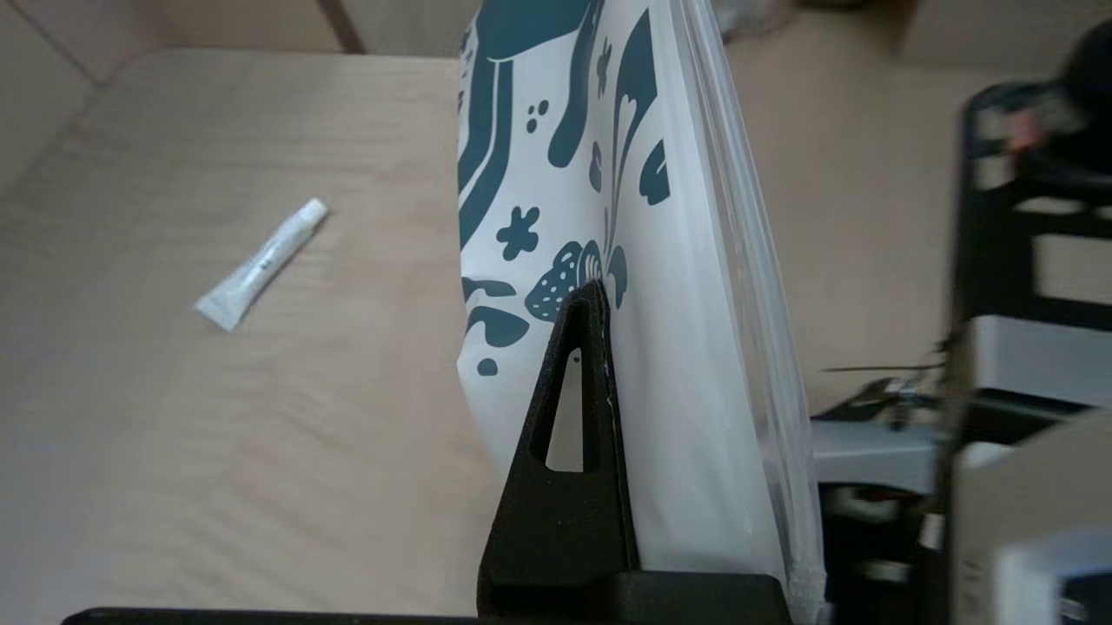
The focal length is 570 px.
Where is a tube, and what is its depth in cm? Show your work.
Pixel: (261, 265)
Opposite edges: (210, 320), (326, 204)
Apparent span = √((326 − 210)² + (320 − 204)²) = 164 px
True span ≈ 7.5 cm
Depth = focal length × true span ÷ apparent span = 570 × 7.5 ÷ 164 = 26.1 cm
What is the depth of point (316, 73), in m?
0.340
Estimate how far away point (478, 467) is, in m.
0.212
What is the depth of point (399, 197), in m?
0.280
